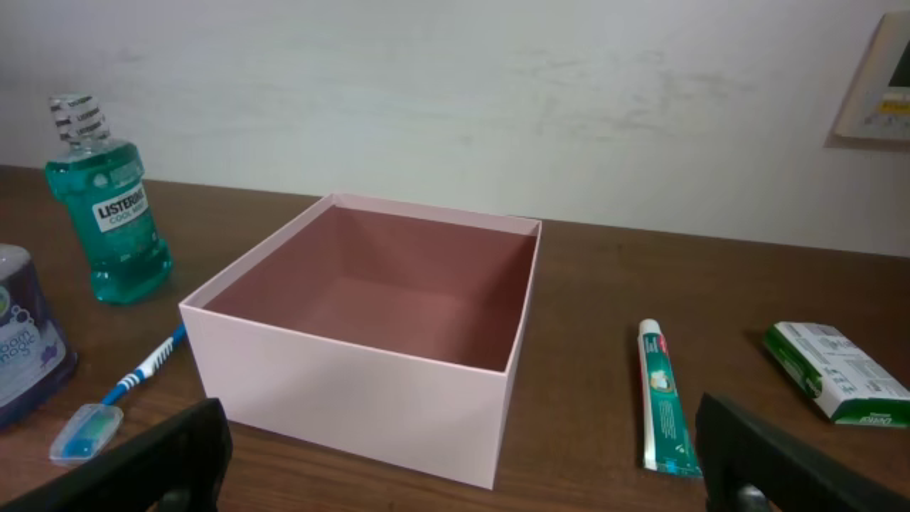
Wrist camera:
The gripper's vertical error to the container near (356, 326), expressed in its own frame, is 15 cm down.
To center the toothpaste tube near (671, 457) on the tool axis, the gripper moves 14 cm right and 16 cm down.
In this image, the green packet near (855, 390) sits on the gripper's right.
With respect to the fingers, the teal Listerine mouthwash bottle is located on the left.
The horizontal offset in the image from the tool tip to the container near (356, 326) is 8 cm left.
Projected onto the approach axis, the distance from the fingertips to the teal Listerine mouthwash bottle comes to 29 cm.
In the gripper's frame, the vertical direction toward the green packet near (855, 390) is down.
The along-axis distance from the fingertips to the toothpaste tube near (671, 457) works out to 14 cm.
